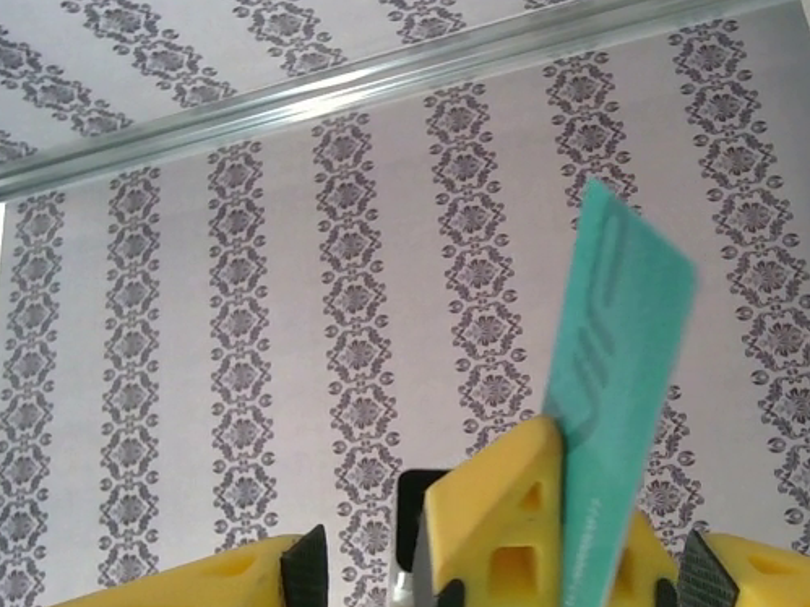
**Question:** In the robot's wrist image, does the tool tip move up or down to aim at the teal credit card at 633,284?
**Answer:** Up, as the camera sees it.

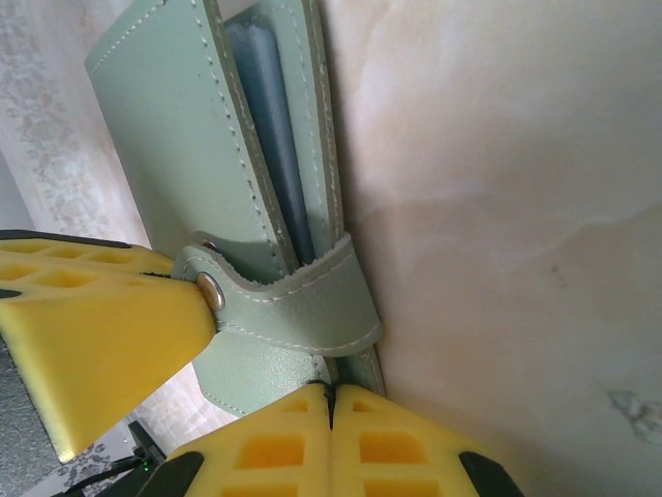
**Question:** In the robot's wrist image, does the tool tip move up or down to aim at the small metal stud at 208,285?
**Answer:** Up, as the camera sees it.

